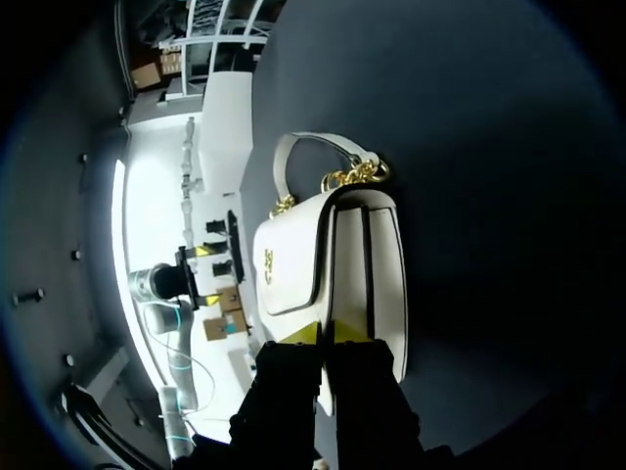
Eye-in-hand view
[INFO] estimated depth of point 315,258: 11 cm
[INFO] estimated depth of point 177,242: 226 cm
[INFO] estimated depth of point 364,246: 12 cm
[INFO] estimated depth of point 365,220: 12 cm
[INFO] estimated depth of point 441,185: 9 cm
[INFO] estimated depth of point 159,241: 213 cm
